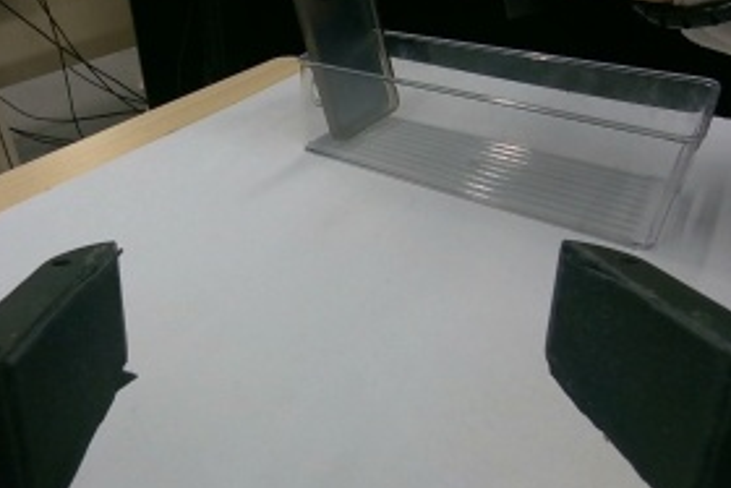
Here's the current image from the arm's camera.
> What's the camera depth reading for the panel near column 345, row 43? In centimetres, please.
42 cm
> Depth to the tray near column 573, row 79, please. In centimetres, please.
38 cm
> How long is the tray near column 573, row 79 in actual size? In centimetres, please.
24 cm
